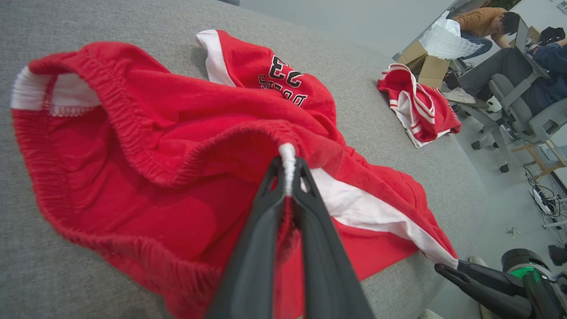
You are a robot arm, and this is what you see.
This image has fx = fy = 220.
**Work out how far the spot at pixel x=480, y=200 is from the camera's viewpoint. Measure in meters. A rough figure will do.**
0.41

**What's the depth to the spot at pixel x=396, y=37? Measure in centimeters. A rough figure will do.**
101

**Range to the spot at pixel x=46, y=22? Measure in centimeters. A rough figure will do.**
16

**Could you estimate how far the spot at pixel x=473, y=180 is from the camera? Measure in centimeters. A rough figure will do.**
43

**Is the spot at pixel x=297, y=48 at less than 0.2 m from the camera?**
no

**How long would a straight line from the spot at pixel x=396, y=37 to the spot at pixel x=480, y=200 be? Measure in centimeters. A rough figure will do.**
89

